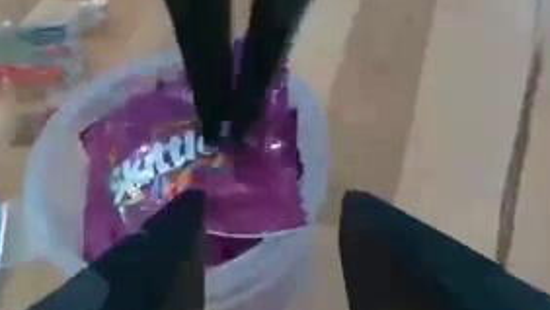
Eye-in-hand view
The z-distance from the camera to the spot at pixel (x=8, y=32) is 16 inches.
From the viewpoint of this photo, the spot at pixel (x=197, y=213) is 4 inches away.
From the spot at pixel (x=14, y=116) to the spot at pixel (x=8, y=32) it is 3 inches.
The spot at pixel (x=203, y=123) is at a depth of 7 inches.
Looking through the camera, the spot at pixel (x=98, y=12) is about 17 inches away.
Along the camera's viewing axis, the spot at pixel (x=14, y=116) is 14 inches out.
